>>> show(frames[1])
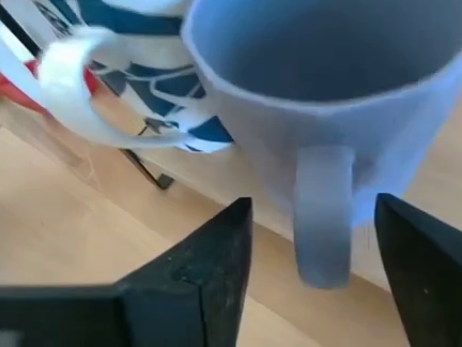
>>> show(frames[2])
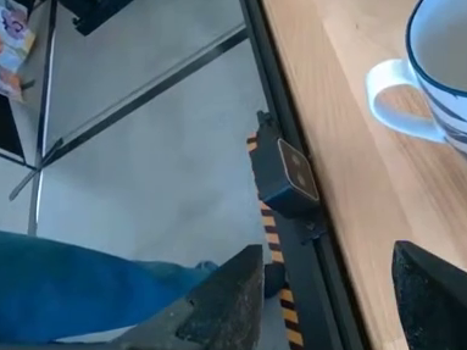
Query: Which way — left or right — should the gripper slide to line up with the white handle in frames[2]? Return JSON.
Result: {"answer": "right"}
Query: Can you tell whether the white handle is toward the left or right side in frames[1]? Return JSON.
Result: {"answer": "left"}
